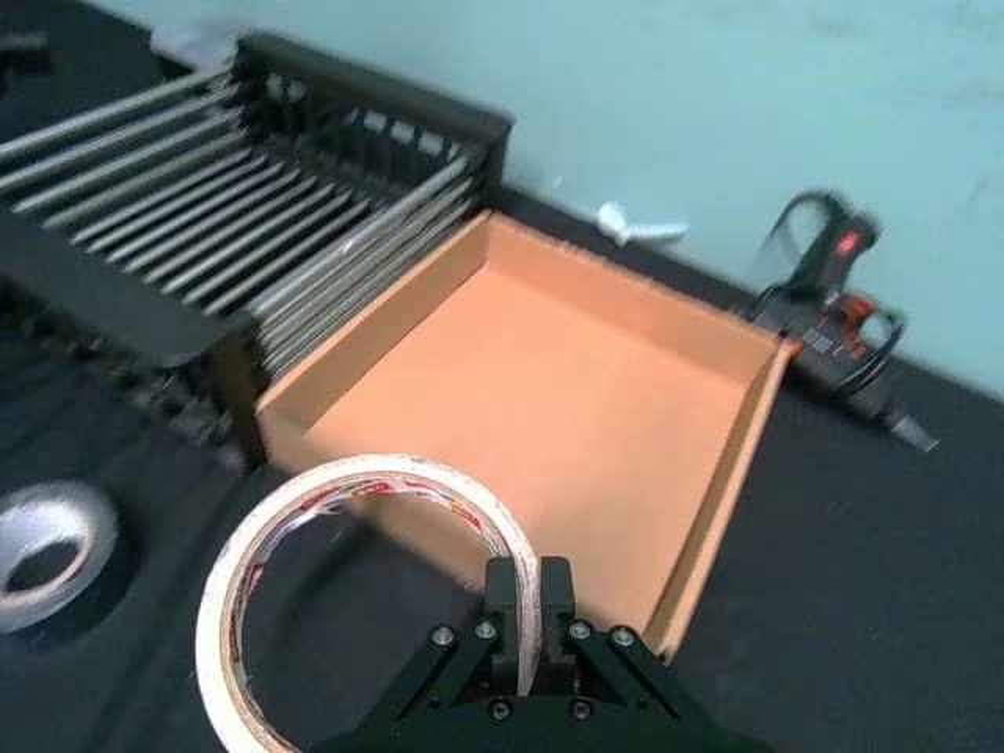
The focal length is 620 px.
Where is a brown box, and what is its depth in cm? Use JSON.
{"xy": [598, 396], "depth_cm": 35.3}
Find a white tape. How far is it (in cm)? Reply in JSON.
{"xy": [319, 490], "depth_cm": 18.9}
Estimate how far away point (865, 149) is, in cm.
36.3
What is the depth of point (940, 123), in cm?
33.7
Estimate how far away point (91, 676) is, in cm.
22.8
